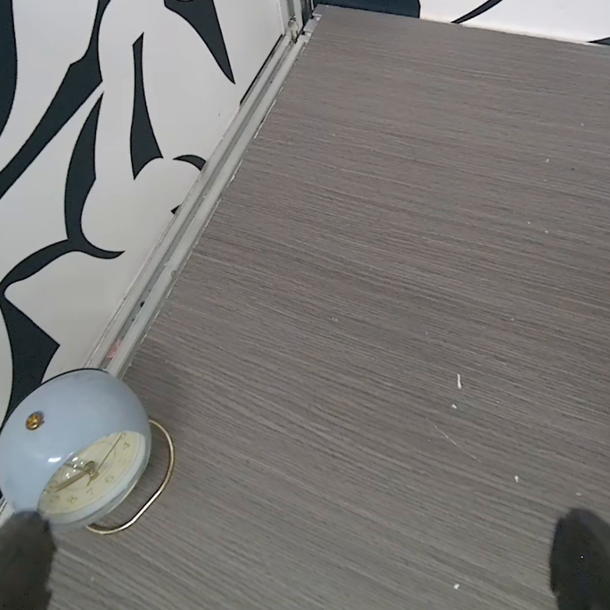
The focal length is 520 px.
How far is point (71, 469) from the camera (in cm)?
30.1
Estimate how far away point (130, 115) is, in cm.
44.5
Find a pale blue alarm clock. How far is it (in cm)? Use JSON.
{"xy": [72, 445], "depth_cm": 29.5}
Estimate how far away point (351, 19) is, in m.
0.610
